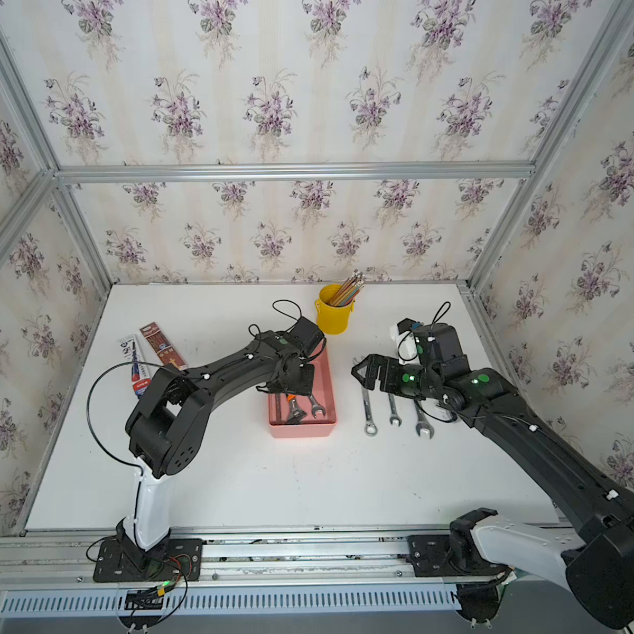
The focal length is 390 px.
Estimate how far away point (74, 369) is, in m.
1.059
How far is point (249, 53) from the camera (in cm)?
79.7
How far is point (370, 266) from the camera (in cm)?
124.0
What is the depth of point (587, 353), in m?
0.851
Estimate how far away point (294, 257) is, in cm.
120.1
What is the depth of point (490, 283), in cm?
120.8
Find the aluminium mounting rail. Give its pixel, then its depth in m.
(12, 561), 0.759 m
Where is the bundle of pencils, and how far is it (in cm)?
(352, 283), 101.0 cm
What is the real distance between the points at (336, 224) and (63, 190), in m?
0.726
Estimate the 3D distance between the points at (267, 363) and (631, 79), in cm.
88.0
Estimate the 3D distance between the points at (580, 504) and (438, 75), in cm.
83.8
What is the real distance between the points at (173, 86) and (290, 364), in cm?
65.1
